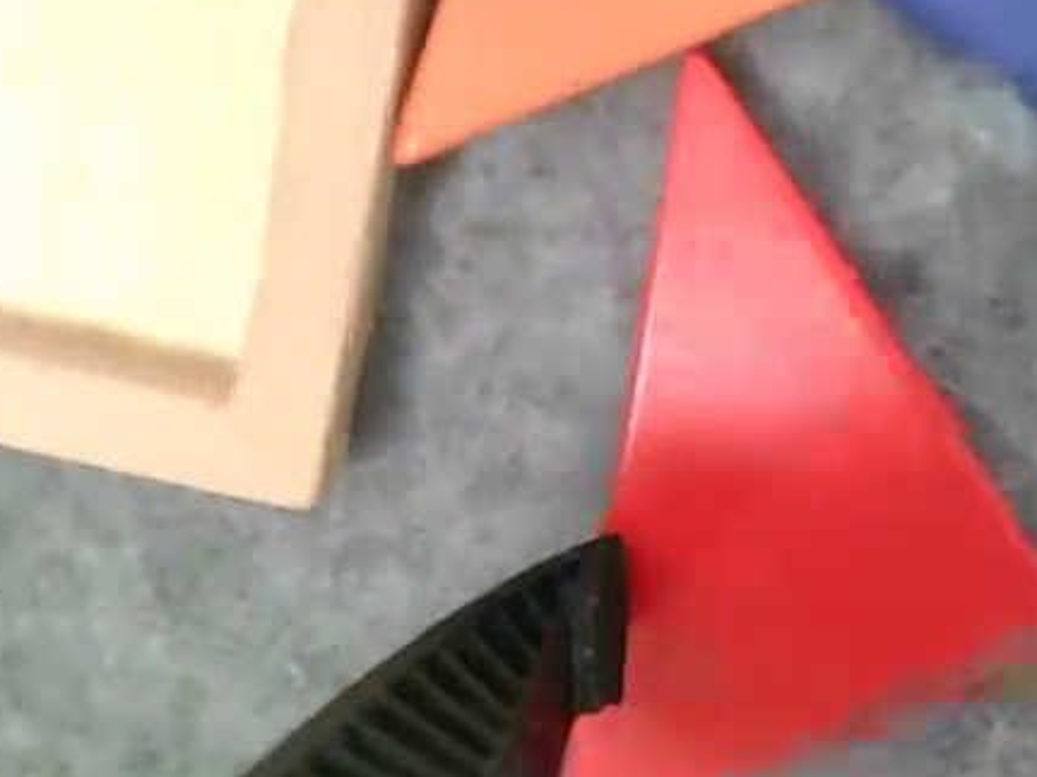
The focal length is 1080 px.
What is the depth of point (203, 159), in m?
0.106
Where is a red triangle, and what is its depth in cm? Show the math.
Position in the image: (831, 561)
Edges: (623, 453), (1014, 519)
Size in pixels = √((1014 − 623)² + (519 − 453)²) = 397 px
Real size ≈ 4.3 cm
Depth = focal length × real size ÷ size in pixels = 1080 × 4.3 ÷ 397 = 11.7 cm
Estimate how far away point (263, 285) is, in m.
0.105
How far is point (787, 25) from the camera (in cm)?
10.5
